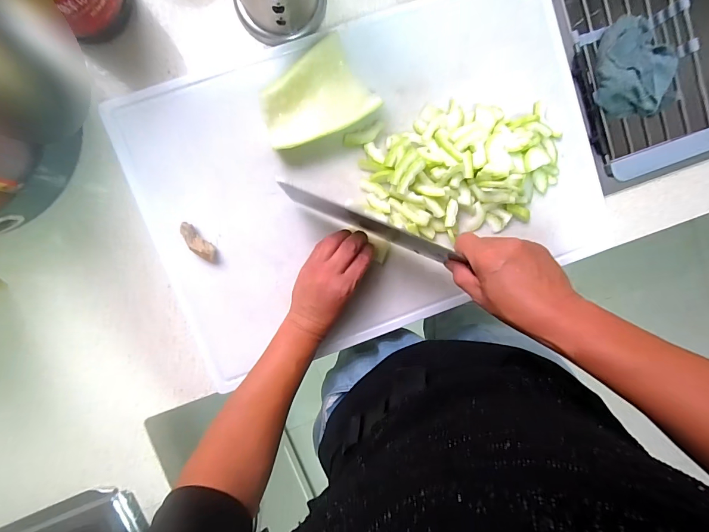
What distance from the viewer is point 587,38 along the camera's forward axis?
55.9cm

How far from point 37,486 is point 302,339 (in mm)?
445

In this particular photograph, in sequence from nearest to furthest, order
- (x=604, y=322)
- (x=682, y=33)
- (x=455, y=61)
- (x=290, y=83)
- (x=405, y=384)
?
(x=604, y=322) → (x=405, y=384) → (x=290, y=83) → (x=455, y=61) → (x=682, y=33)

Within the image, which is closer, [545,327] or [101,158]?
[545,327]

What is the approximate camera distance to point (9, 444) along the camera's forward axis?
0.49m

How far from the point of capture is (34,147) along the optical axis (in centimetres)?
37.6

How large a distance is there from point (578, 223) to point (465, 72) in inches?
10.30

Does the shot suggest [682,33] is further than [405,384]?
Yes

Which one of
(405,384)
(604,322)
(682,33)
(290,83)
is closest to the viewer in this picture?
(604,322)

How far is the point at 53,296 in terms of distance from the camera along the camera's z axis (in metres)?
0.46

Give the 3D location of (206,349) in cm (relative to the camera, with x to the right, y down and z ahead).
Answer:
(-20.1, 11.3, 47.1)

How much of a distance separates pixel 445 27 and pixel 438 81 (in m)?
0.07

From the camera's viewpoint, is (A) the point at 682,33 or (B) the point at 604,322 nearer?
(B) the point at 604,322

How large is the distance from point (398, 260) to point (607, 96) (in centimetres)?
43.9

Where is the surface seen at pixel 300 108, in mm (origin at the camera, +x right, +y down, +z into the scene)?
(-66, -193, 428)

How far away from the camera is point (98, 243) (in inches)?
18.28

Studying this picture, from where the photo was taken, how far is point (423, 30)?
447mm

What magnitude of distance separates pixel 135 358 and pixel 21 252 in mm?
194

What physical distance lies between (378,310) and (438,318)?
36.1cm

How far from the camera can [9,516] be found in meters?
0.49

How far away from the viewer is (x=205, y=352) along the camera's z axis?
473 millimetres

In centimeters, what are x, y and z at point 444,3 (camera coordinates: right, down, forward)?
(11.5, -33.6, 44.6)

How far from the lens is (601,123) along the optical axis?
57.8cm
